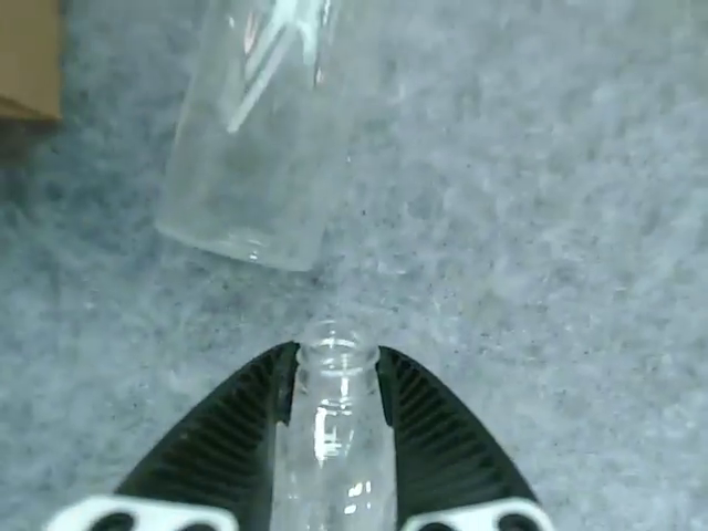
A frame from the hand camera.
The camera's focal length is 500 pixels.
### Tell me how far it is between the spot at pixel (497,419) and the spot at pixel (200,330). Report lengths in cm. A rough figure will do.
About 10 centimetres.

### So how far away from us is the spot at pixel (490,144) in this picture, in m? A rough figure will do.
About 0.16 metres.

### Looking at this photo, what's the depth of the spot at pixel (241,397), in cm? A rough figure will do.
About 10 centimetres.

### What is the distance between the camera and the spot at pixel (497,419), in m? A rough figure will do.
About 0.17 metres.

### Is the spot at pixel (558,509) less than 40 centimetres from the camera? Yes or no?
Yes.

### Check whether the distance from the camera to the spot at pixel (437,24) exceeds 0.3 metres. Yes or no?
No.

